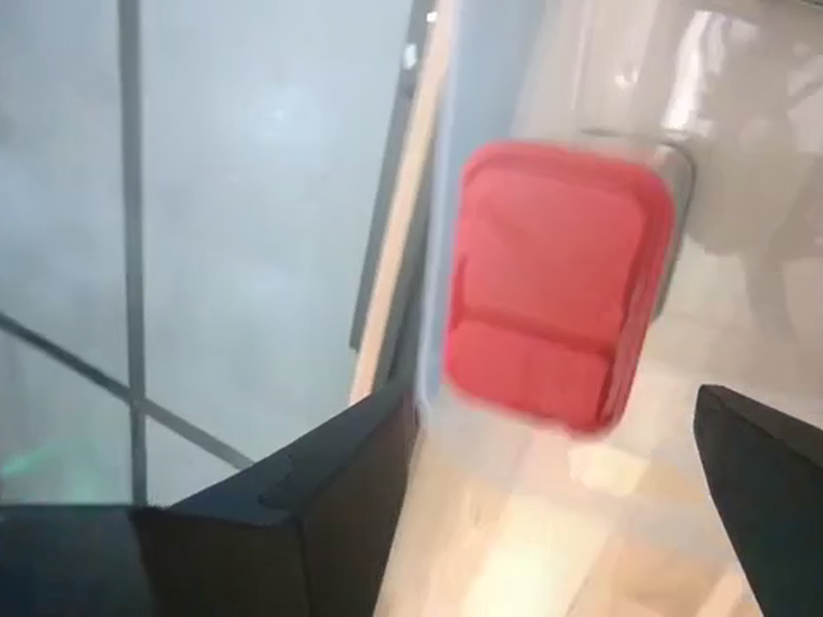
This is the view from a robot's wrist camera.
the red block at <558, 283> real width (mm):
43
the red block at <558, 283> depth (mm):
116
